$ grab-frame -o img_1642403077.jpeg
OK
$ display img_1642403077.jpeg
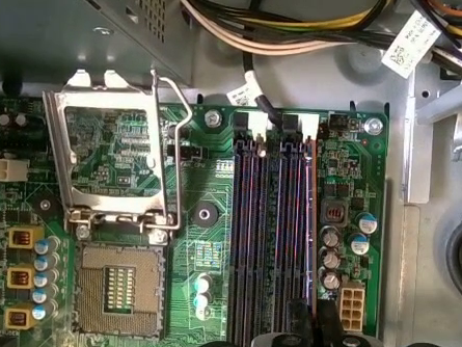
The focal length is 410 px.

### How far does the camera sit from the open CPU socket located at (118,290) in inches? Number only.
7.4

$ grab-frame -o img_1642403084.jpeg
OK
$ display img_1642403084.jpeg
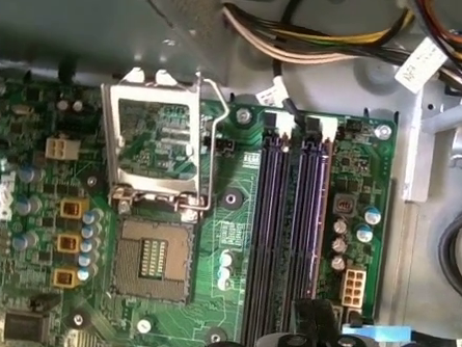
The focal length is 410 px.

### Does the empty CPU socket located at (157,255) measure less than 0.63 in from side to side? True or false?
false

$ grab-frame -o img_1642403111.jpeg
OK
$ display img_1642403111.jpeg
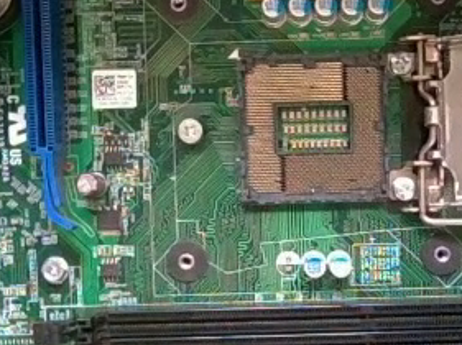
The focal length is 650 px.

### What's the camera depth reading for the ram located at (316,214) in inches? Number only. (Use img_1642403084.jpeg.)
7.8

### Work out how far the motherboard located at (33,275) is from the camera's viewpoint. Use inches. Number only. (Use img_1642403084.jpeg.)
8.7

